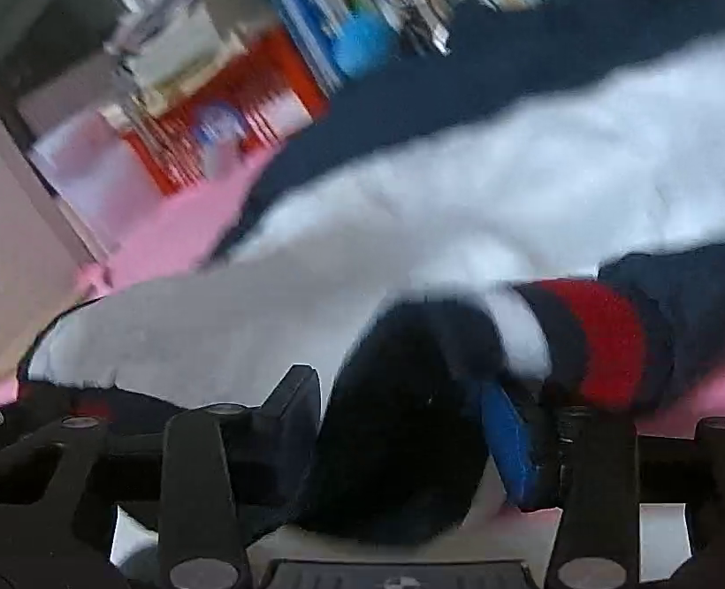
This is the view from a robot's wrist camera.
(1) Depth-wise, the spot at [477, 114] or the spot at [661, 72]: which comes first?
Solution: spot at [661, 72]
(2) The spot at [43, 577] is how far from the camera in centimeters?
Solution: 5.6
(3) Is the spot at [134, 255] or the spot at [326, 275] the nearer one?
Solution: spot at [326, 275]
(4) The spot at [423, 339] is less than 31 centimeters from camera, true?
Solution: Yes
(5) For this image, determine the depth of the spot at [9, 175]. Measure in centimeters.
Solution: 84.0
